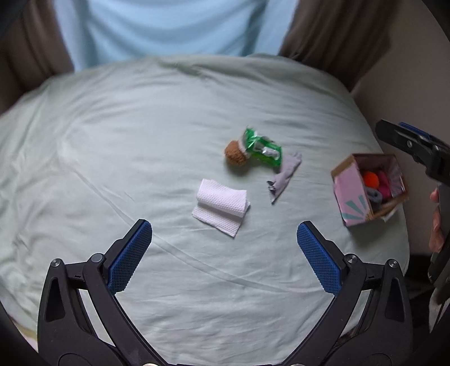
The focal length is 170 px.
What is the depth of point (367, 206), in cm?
27.9
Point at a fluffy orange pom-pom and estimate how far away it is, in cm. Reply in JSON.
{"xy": [371, 179], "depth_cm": 34.8}
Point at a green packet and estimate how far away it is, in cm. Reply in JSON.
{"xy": [260, 146], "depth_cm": 36.2}
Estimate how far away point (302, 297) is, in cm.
24.9
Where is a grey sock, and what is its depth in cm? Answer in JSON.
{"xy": [291, 162], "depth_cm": 38.3}
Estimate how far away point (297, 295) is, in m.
0.25
